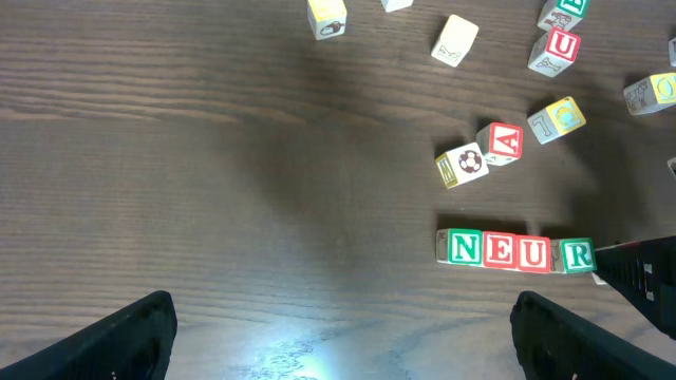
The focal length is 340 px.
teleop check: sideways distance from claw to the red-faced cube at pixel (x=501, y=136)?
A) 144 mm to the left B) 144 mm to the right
B
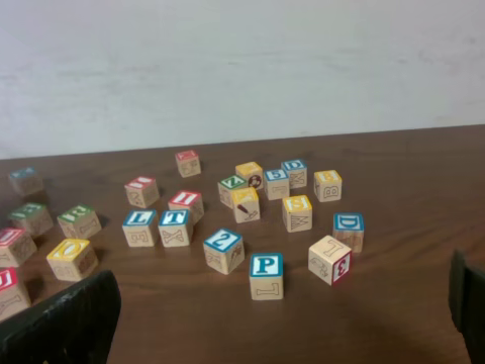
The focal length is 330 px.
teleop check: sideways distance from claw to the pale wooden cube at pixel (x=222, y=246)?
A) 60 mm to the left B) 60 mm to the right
A
